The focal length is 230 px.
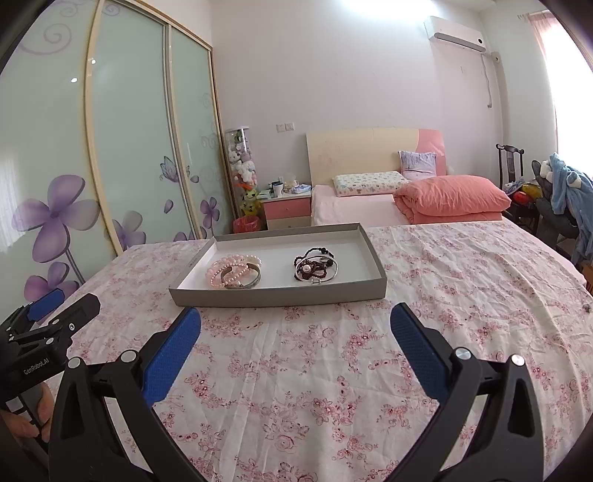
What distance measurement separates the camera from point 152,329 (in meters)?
0.277

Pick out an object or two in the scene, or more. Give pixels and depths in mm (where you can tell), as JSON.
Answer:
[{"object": "pink floral cloth", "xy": [444, 296], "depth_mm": 267}, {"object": "silver bangle", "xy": [315, 267]}, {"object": "shallow grey box lid", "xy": [278, 294], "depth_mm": 296}, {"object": "orange quilt", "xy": [451, 200], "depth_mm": 1020}]

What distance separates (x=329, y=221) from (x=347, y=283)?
1.164 m

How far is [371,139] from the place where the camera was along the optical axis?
202.3cm

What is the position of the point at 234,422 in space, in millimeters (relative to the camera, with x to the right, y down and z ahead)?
(-57, 168, 156)

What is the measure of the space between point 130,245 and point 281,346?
115.7cm

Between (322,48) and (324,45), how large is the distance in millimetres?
42

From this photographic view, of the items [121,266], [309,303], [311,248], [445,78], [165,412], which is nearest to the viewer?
[165,412]

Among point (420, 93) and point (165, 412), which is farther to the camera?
point (420, 93)

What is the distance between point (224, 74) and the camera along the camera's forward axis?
6.206 ft

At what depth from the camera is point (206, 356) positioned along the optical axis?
23.5 cm

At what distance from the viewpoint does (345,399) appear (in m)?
0.171

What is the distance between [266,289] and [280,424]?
0.173 metres

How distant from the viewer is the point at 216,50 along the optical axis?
1763 mm

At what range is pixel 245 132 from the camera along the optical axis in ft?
6.734

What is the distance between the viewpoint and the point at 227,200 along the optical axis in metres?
2.309

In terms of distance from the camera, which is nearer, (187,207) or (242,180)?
(187,207)

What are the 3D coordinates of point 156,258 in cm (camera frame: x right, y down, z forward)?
(-35.9, 4.6, 51.1)
